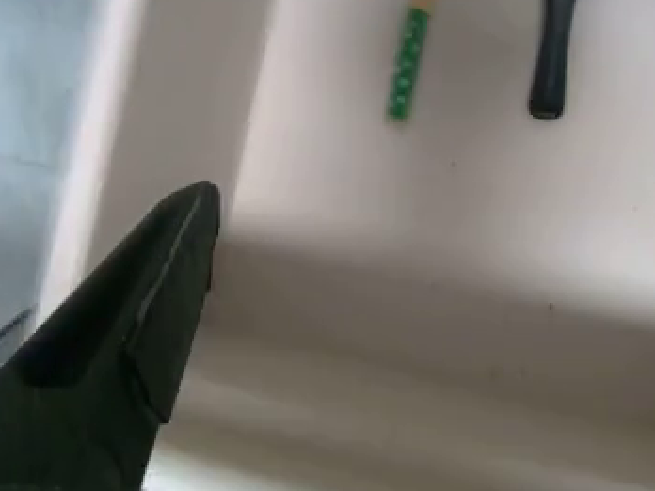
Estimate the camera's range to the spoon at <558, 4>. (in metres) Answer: Depth: 0.365 metres.
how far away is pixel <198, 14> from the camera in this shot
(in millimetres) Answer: About 337 millimetres.
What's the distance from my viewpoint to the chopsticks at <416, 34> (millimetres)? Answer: Close to 395 millimetres.
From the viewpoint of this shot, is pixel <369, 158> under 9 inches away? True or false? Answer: False.
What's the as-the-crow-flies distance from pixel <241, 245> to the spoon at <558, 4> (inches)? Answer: Just about 10.2 inches.
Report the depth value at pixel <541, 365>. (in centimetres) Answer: That's 37.4 centimetres.
